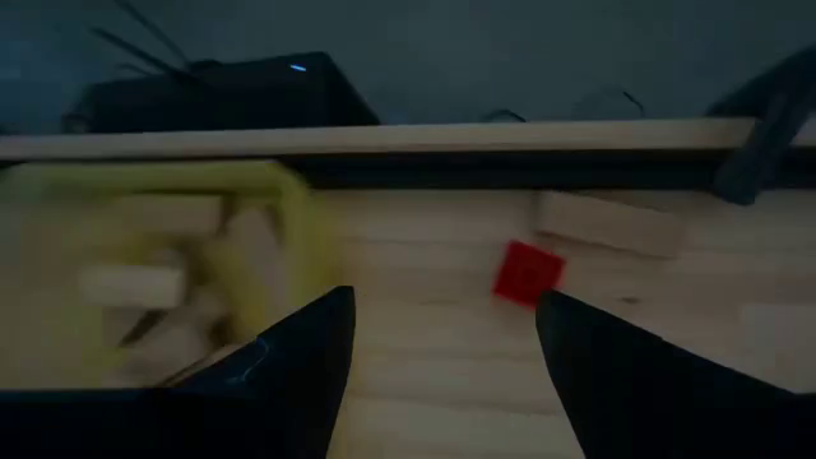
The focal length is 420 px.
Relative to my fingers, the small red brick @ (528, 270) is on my right.
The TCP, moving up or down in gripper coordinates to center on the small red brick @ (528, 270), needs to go 1.8 inches down.
